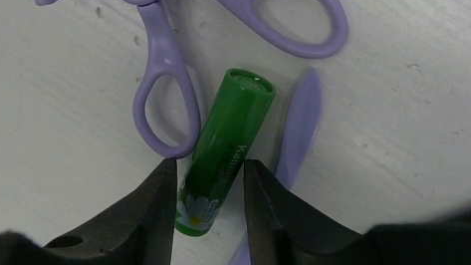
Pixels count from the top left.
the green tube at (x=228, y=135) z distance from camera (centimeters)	13.4
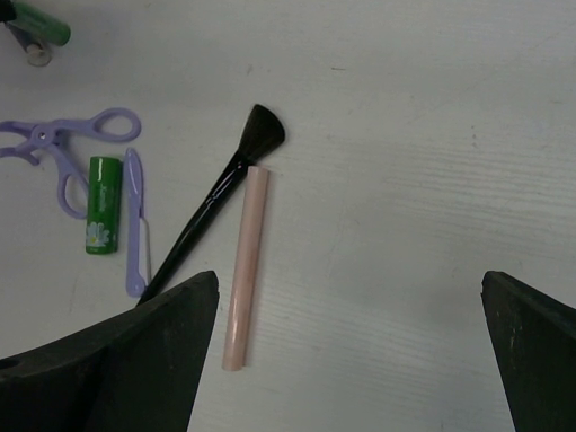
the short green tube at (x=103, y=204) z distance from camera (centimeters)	30.2
